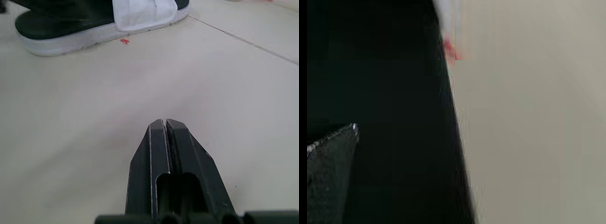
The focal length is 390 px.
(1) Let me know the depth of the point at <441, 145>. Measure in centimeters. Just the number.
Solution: 10.9
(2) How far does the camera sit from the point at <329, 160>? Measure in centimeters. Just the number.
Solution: 8.2
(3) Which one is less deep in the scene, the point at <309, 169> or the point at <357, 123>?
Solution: point at <309, 169>
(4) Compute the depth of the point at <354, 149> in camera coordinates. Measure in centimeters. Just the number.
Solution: 9.4
